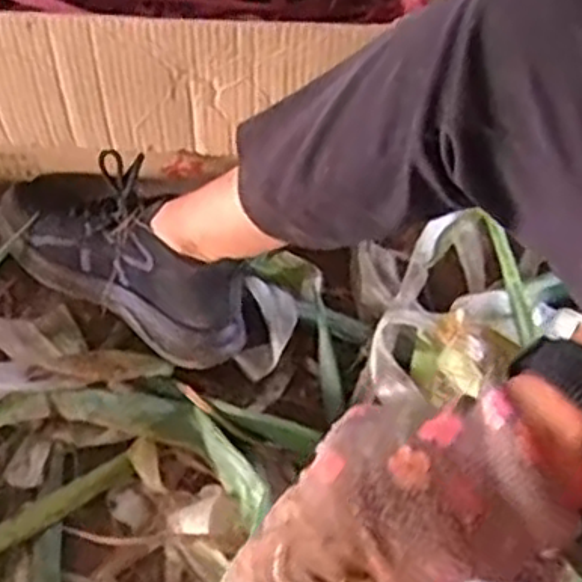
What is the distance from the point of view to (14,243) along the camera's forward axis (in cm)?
76.4

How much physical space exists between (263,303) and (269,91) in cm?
21.0

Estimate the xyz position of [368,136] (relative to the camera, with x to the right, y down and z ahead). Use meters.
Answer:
(0.050, -0.101, 0.565)

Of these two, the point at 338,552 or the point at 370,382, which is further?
the point at 370,382

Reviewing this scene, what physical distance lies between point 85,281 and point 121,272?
3.5cm

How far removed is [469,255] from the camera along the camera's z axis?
32.78 inches

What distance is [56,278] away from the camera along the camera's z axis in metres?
0.755

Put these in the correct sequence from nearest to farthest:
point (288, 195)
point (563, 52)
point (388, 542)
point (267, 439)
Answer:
point (388, 542) → point (563, 52) → point (288, 195) → point (267, 439)

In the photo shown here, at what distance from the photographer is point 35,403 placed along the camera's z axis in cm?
73.4

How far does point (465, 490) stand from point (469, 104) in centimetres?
24.4

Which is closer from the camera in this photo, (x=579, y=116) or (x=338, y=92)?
(x=579, y=116)

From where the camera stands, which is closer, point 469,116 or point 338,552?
point 338,552

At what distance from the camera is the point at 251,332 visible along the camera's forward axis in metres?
0.787

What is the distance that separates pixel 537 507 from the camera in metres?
0.320

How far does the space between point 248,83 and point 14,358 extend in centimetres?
32.0

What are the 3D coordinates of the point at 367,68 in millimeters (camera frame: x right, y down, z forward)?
(49, -144, 559)

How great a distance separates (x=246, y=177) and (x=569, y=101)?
265 millimetres

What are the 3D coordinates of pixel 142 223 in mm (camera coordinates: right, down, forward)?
(-125, -57, 732)

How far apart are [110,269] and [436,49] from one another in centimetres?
36.0

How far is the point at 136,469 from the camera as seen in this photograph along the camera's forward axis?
28.75 inches

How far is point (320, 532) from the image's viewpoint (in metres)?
0.325

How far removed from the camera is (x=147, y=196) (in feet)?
2.586

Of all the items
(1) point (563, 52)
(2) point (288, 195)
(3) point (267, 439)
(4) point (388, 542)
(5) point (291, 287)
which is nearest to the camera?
(4) point (388, 542)
